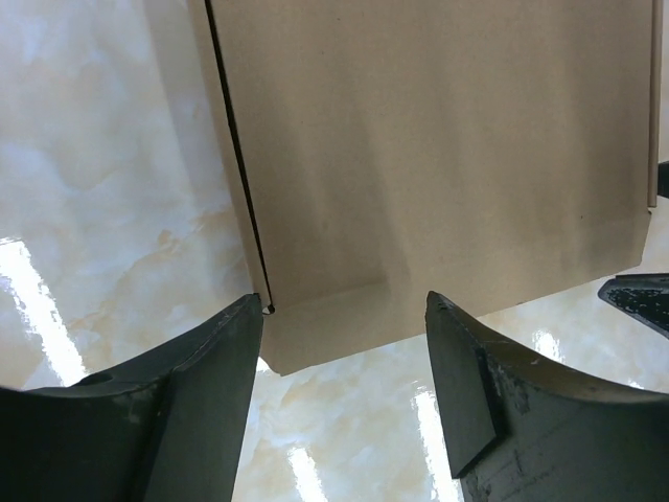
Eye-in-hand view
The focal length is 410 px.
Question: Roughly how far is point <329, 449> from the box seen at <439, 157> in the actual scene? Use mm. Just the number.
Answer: 155

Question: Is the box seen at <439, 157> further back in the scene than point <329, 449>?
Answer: no

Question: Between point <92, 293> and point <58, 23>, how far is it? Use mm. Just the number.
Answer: 99

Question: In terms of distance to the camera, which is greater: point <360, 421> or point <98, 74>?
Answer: point <360, 421>

